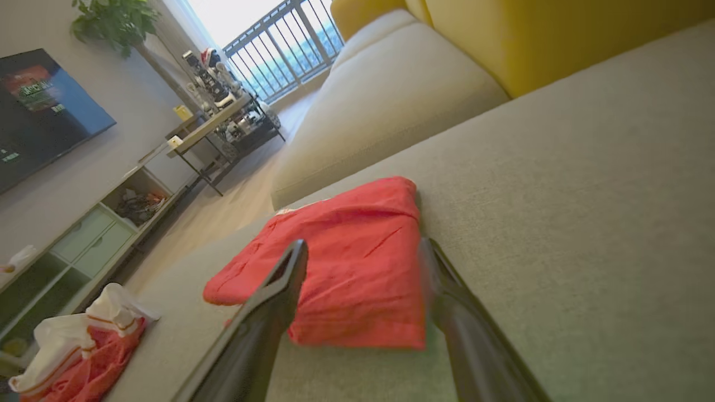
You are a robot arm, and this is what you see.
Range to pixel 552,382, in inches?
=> 4.9 in
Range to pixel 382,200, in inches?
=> 8.5 in
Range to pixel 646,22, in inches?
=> 13.9 in
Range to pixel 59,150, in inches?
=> 78.3 in
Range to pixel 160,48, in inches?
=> 120.6 in
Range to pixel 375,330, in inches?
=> 6.1 in
